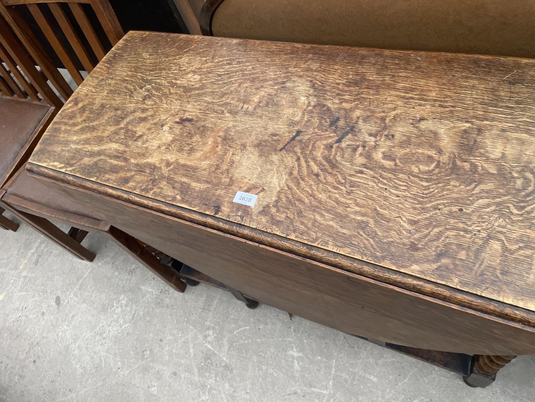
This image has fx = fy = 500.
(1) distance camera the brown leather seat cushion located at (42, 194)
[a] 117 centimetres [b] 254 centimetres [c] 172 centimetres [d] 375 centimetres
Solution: c
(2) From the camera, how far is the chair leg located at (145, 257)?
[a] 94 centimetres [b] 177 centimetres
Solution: b
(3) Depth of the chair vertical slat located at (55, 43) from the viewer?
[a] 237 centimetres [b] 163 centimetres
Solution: b
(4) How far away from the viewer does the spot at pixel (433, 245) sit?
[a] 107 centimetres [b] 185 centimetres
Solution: a
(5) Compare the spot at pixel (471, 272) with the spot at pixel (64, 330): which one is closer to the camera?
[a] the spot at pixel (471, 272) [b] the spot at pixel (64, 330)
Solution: a
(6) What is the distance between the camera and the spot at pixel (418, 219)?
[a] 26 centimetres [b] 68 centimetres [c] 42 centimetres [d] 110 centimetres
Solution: d
